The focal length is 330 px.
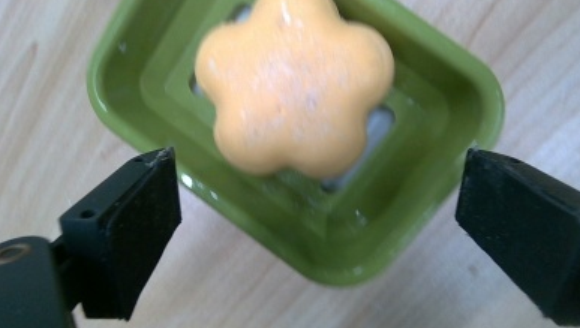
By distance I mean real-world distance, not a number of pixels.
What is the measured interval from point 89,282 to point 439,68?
0.113m

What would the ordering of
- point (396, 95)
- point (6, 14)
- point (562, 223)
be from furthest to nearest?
point (6, 14)
point (396, 95)
point (562, 223)

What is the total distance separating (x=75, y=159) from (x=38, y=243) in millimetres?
117

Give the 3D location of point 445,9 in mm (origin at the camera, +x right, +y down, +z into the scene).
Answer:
(63, -62, 130)

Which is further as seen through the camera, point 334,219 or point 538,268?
point 334,219

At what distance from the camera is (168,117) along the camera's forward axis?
0.432ft

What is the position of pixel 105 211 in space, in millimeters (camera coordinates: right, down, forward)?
(-36, 9, 63)

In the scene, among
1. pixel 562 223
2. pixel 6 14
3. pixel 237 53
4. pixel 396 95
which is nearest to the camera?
pixel 562 223

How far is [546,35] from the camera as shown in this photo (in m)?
0.127

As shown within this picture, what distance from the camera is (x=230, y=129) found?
0.099m

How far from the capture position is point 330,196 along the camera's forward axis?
13.3cm

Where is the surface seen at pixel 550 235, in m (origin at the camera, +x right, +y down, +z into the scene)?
(0.053, 0.015, 0.067)

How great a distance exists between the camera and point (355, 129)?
0.099 metres

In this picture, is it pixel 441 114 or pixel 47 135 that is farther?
pixel 47 135

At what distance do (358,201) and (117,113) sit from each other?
0.314 feet

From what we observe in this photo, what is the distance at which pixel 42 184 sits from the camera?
0.548 feet

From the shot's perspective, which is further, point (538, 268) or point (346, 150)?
point (346, 150)

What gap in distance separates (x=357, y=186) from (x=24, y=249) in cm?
10.4

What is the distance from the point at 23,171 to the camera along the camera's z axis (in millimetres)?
167

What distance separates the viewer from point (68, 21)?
0.151 m

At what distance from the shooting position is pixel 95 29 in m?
0.150

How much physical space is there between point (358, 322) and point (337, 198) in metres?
0.066

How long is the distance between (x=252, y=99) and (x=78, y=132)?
113 mm
